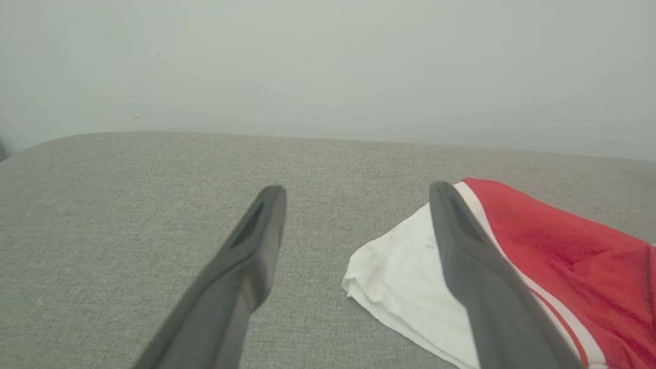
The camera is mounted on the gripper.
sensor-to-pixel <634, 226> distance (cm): 29.3
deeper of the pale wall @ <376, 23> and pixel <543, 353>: pale wall @ <376, 23>
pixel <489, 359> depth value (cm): 6.3
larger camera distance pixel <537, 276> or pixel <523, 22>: pixel <523, 22>
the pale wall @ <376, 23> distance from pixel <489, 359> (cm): 53.7
